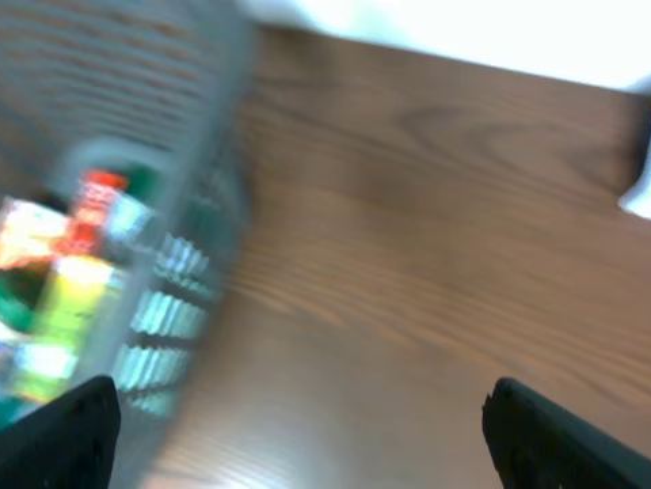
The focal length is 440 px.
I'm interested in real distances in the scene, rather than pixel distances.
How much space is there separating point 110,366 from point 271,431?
0.257 m

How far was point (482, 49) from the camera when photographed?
20.68 inches

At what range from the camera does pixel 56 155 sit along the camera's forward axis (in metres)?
0.469

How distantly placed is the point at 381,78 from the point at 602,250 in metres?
0.319

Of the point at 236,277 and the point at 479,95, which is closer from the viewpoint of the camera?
the point at 236,277

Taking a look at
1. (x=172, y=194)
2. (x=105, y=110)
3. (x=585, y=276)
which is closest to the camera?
(x=172, y=194)

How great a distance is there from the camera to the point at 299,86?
1.811ft

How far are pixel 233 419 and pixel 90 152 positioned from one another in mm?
339

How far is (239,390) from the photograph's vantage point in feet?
1.501

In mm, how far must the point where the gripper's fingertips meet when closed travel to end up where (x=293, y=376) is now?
381

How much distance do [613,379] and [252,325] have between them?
371mm

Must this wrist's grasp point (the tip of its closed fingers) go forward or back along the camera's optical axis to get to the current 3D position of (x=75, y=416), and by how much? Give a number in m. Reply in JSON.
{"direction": "back", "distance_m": 0.017}

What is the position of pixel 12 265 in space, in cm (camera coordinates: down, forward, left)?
(2.2, 42.7, 31.9)

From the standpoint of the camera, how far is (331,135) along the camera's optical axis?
53.3 centimetres

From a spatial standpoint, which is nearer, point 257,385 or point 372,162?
point 257,385

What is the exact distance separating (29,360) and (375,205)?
393 mm

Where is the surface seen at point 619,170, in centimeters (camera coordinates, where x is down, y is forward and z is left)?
(-8.3, 51.3, -33.0)

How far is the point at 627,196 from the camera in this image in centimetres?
50.3

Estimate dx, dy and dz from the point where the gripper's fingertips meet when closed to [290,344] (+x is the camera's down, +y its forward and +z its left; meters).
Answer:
(0.073, 0.375, 0.031)

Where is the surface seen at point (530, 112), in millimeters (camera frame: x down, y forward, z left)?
(-157, 535, -242)

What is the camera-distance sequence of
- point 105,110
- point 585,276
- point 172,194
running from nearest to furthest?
point 172,194 → point 105,110 → point 585,276

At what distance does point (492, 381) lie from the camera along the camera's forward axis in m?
0.456

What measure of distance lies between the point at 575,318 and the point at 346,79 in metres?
0.376

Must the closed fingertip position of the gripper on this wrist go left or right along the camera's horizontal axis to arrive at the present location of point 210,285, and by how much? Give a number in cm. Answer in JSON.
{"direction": "left", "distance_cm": 11.6}

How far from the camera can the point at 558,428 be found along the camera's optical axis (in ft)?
0.242

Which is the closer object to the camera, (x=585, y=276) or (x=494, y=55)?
(x=585, y=276)

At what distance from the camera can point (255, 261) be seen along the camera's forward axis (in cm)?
49.5
